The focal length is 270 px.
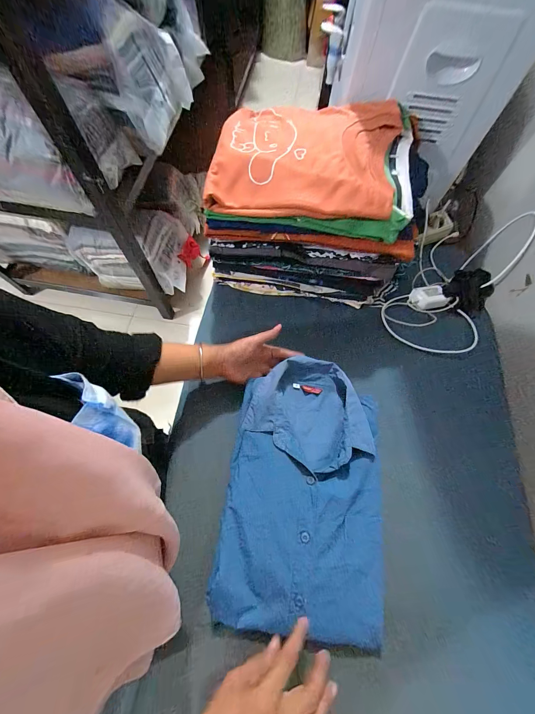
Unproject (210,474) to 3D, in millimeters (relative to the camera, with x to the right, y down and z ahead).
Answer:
(-96, 196, 459)

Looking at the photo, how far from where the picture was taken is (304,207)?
0.412 metres

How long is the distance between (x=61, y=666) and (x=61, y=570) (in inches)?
3.29

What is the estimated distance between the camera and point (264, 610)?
358mm

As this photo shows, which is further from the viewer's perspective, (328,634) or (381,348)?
(381,348)

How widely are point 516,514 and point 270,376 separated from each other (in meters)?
0.446

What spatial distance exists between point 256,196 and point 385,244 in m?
0.215

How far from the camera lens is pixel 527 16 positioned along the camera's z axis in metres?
0.367

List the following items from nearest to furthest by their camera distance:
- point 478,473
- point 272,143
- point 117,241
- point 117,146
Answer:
point 272,143 < point 478,473 < point 117,146 < point 117,241

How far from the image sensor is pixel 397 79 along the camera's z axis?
450mm

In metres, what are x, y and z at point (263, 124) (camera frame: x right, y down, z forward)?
(-0.006, -0.387, 0.456)

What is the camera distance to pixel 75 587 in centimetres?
16.6

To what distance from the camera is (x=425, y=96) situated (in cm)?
46.2

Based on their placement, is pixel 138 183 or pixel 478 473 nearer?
pixel 478 473

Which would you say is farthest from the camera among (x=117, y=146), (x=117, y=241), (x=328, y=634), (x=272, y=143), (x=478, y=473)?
(x=117, y=241)

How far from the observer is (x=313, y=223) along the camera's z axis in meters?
0.422

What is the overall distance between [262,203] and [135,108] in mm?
683

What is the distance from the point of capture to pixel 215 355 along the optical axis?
1.438 feet

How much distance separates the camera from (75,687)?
0.636ft

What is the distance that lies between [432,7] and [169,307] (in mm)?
1332

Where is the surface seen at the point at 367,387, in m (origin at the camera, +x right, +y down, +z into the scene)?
(0.202, 0.062, 0.553)

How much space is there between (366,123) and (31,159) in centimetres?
81.1

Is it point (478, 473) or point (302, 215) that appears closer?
point (302, 215)
